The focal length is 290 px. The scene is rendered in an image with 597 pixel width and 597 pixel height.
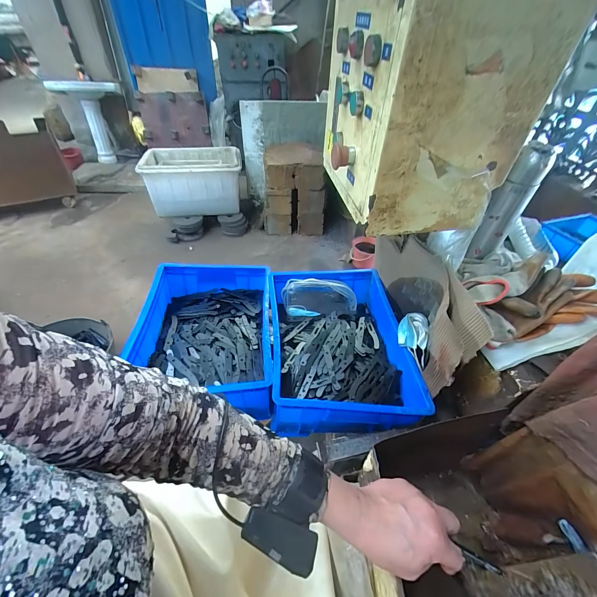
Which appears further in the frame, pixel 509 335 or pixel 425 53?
pixel 509 335

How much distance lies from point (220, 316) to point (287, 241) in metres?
1.64

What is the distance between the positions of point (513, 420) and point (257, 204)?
2.44 meters

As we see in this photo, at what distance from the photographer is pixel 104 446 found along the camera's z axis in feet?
0.70

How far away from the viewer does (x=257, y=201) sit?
2.56 metres

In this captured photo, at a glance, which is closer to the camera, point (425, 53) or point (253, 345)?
point (425, 53)

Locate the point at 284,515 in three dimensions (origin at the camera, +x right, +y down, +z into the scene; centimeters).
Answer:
(-1.4, 21.3, 28.2)

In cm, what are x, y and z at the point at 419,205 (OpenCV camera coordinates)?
(18.1, -13.9, 43.2)

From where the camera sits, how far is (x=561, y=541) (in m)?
0.39

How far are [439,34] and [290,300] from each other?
60.5 cm

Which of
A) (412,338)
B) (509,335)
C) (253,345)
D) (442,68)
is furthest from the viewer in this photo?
(253,345)

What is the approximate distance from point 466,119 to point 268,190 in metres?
1.97

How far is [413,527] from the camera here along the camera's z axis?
0.968 ft

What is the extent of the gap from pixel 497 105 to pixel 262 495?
1.704 feet

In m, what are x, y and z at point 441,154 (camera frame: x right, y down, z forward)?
(0.190, -0.190, 0.381)

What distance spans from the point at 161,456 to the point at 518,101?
0.56 metres

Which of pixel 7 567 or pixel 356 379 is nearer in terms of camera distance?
pixel 7 567

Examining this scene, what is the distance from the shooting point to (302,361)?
0.68 metres

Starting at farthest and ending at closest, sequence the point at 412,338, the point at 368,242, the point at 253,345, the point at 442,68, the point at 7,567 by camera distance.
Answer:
the point at 368,242
the point at 253,345
the point at 412,338
the point at 442,68
the point at 7,567

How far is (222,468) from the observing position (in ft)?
0.90

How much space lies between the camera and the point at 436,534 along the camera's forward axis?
0.29 meters

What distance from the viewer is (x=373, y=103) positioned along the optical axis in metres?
0.39

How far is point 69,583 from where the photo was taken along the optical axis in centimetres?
14.8
